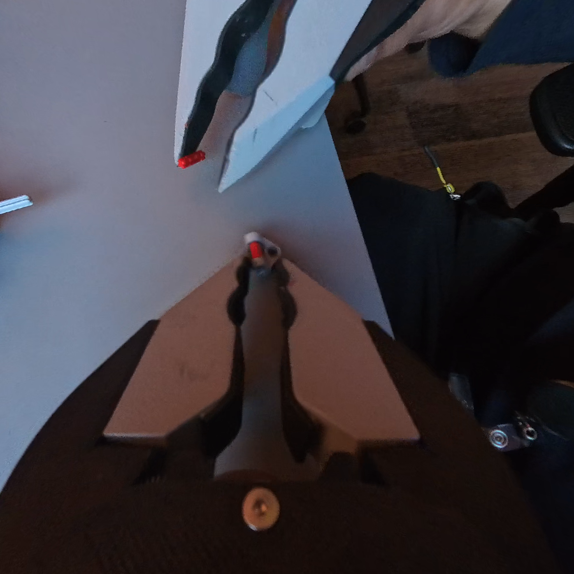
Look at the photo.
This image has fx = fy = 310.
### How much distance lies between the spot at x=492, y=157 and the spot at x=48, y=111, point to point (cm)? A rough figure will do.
About 125 centimeters, straight-line.

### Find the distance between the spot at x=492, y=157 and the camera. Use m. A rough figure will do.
Its depth is about 1.07 meters.

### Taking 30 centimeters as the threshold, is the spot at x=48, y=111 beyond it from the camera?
no

